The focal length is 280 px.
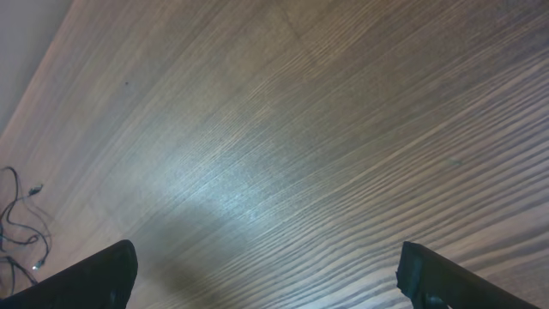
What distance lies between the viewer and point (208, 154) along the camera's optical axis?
0.39 m

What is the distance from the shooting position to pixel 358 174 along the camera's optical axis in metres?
0.31

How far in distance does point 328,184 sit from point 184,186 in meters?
0.22

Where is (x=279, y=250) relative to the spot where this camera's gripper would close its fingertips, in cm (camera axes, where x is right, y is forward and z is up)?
(1.0, 26.8, -9.1)

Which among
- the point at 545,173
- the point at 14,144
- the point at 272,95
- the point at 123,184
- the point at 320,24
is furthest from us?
the point at 14,144

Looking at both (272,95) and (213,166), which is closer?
(272,95)

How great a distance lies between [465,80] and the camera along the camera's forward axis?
259 millimetres

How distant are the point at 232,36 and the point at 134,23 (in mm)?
182

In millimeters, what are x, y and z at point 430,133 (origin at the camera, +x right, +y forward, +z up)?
(158, 276, 20)

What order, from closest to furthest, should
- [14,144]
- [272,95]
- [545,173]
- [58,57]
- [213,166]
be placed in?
[545,173] → [272,95] → [213,166] → [58,57] → [14,144]

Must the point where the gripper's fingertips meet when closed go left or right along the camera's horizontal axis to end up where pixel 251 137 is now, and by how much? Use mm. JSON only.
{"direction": "left", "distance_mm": 26}

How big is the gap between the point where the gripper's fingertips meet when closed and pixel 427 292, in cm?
4.8

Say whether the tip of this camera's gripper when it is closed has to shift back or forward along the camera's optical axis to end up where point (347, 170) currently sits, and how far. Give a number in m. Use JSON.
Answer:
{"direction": "forward", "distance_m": 0.219}

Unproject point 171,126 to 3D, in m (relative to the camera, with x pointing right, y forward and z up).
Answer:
(-0.149, 0.415, 0.041)

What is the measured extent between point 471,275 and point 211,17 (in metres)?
0.39

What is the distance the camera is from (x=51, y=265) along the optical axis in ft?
1.98

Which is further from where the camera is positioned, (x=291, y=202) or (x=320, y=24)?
(x=291, y=202)

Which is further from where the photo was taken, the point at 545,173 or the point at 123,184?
the point at 123,184

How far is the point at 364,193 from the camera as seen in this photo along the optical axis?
0.31 m

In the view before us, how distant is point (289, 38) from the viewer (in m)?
0.33

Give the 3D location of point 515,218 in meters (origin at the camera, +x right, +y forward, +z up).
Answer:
(0.226, 0.255, -0.060)

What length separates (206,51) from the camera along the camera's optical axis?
0.37m

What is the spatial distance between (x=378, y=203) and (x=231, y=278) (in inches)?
9.31

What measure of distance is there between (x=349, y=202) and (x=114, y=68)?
42.1cm

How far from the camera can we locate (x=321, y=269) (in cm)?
34.2

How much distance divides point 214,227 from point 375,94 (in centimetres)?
28.0

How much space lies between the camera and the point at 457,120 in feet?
0.87
